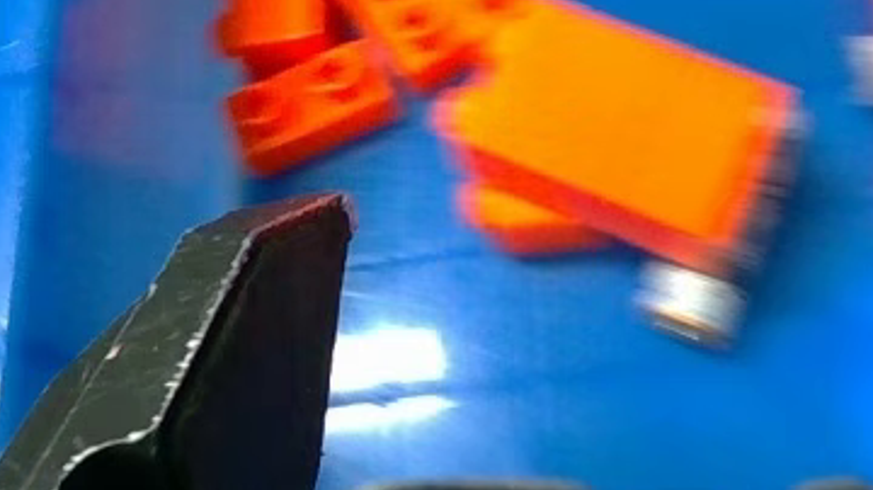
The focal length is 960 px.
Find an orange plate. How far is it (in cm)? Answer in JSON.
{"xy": [605, 122], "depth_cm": 15.6}
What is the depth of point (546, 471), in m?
0.158
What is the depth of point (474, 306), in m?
0.170
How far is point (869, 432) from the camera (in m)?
0.156
